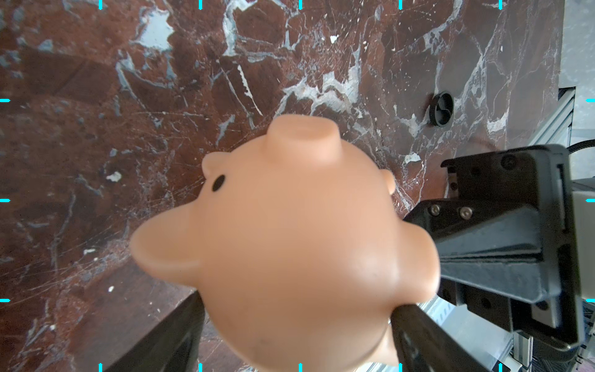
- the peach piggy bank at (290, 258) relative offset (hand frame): 0.00 m left / 0.04 m up / 0.01 m back
